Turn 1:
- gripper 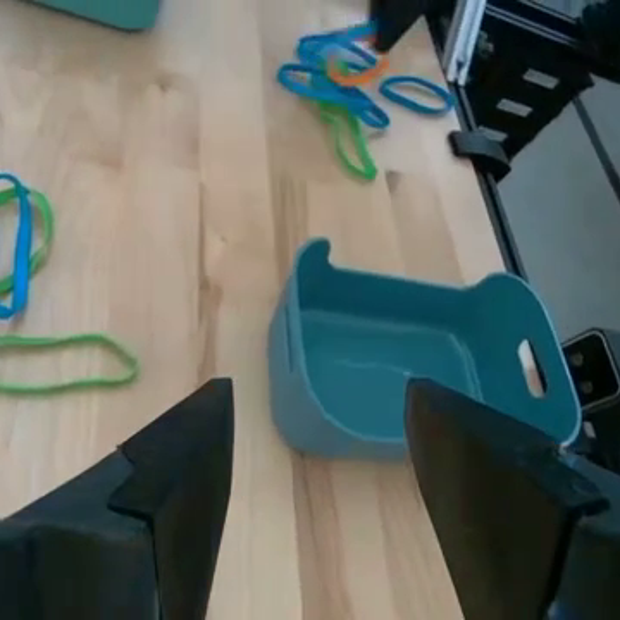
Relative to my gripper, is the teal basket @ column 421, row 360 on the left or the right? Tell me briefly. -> Hmm, right.
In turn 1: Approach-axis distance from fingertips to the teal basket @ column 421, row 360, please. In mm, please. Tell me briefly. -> Close to 210 millimetres.
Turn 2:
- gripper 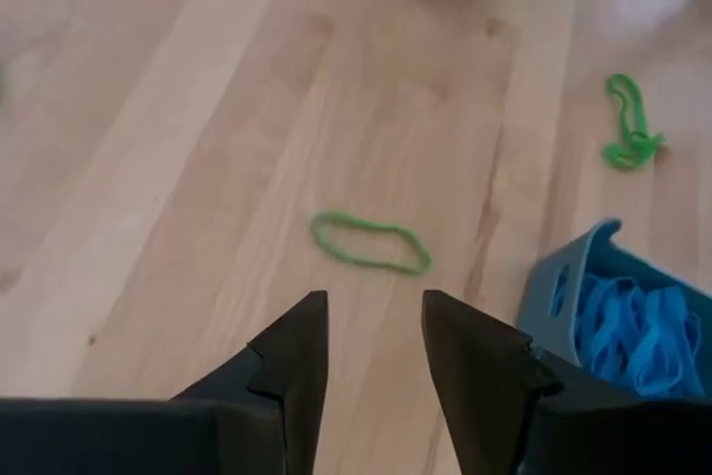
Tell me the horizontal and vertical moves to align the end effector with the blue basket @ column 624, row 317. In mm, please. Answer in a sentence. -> I'd say 164 millimetres right and 75 millimetres down.
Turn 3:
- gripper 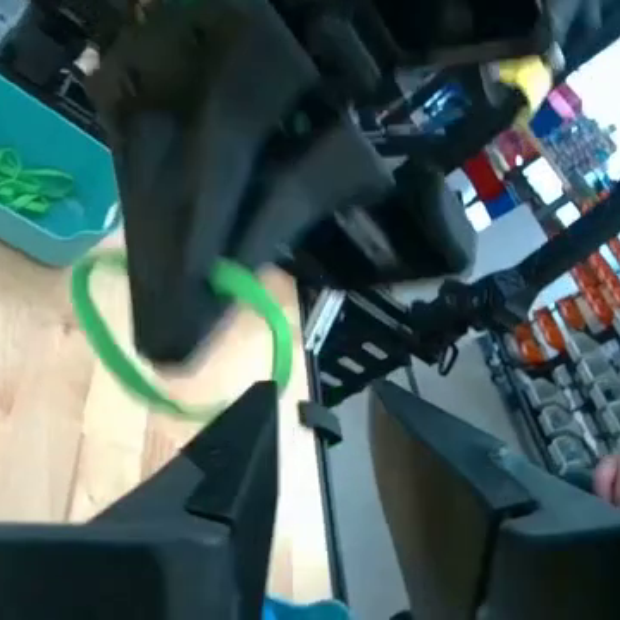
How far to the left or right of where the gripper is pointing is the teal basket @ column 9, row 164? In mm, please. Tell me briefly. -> 216 millimetres left, roughly.
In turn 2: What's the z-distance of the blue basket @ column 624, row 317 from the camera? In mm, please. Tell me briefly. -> 256 millimetres, roughly.
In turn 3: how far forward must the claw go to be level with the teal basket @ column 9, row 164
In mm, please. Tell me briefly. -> Something like 354 millimetres.
